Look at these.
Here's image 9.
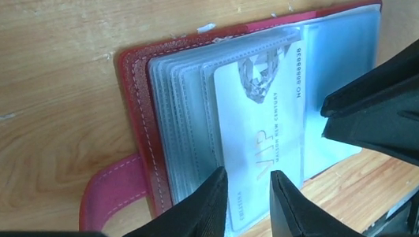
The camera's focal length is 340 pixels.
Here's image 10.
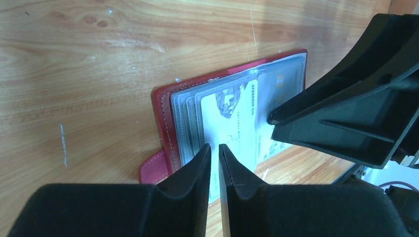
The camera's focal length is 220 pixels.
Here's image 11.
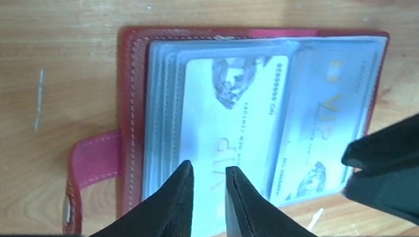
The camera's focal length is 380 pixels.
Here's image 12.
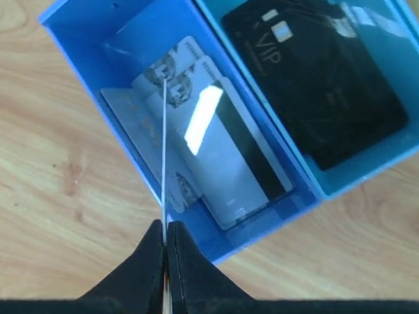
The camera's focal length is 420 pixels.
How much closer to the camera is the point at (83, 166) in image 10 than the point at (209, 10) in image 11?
4.2 cm.

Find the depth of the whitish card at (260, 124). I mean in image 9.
About 15.6 cm.

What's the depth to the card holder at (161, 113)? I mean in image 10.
About 13.5 cm.

